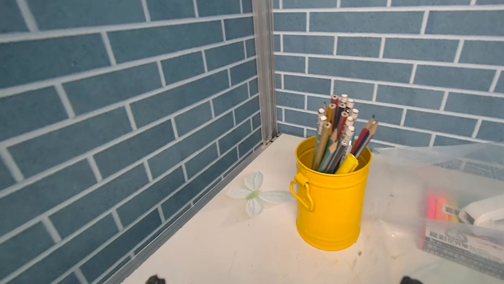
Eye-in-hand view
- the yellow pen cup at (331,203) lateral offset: right by 5.5 centimeters
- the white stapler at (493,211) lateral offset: right by 30.9 centimeters
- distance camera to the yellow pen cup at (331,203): 27.9 centimeters
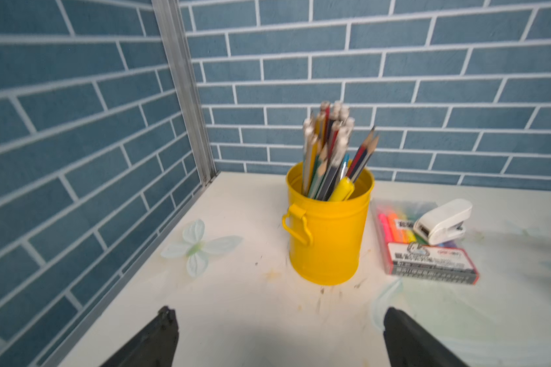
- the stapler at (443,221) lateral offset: right by 20.0 centimeters
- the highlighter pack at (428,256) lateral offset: right by 18.1 centimeters
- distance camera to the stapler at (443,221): 26.9 centimeters
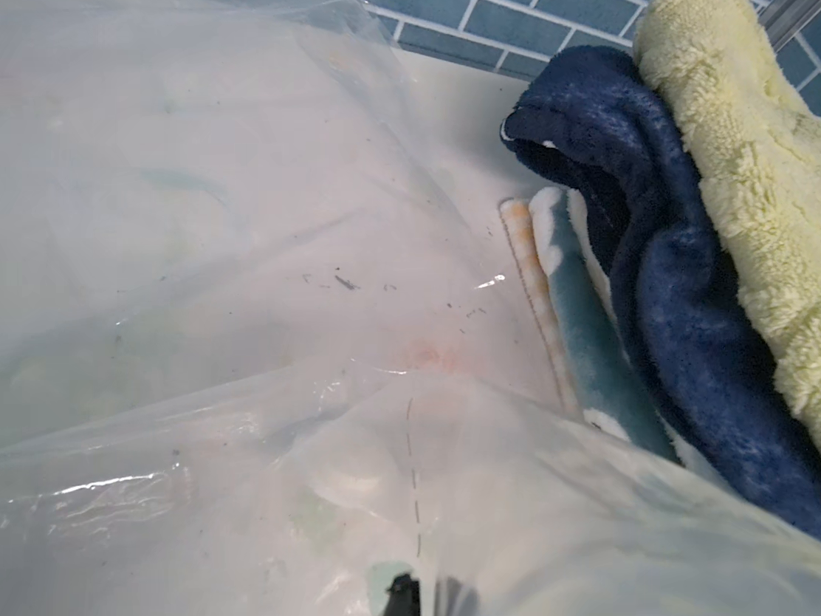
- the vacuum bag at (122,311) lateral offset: left by 16.0 centimeters
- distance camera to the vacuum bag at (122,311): 25.5 centimeters
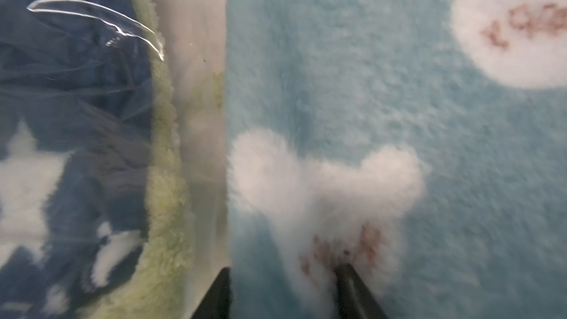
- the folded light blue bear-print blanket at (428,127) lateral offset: right by 5.2 centimeters
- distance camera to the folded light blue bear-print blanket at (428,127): 9.3 centimeters
